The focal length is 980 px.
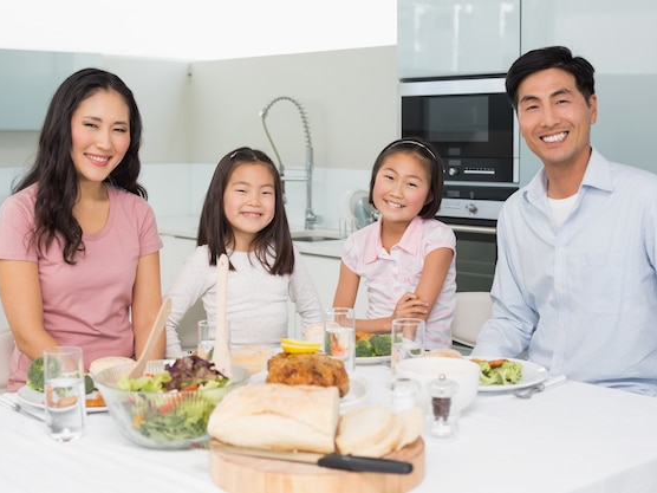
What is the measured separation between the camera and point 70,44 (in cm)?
521

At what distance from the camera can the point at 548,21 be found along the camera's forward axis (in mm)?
3385

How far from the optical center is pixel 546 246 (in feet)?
8.04

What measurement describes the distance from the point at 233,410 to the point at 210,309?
51.8 inches

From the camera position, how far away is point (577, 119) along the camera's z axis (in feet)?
7.97

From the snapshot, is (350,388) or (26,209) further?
(26,209)

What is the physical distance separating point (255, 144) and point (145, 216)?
2646mm

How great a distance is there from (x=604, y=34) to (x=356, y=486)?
235 centimetres

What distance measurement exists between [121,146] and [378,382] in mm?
942

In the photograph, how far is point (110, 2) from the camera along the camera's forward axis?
5.33 metres

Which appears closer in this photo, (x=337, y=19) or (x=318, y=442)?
(x=318, y=442)

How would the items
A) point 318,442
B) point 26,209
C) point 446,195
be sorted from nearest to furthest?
point 318,442
point 26,209
point 446,195

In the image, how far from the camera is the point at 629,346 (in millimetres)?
2332

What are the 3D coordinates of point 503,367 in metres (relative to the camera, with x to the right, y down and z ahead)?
(0.34, 0.24, 1.92)

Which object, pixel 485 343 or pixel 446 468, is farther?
pixel 485 343

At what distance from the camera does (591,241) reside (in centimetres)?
237

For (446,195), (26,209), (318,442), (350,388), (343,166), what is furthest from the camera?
(343,166)

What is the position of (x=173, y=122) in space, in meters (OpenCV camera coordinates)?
(-0.89, -0.71, 5.59)

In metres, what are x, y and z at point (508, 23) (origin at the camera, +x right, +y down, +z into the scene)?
(0.65, -0.80, 3.52)

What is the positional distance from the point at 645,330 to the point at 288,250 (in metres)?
0.98

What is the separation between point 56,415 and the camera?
157cm

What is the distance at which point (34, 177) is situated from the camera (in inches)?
97.0

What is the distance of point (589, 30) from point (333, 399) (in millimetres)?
2267
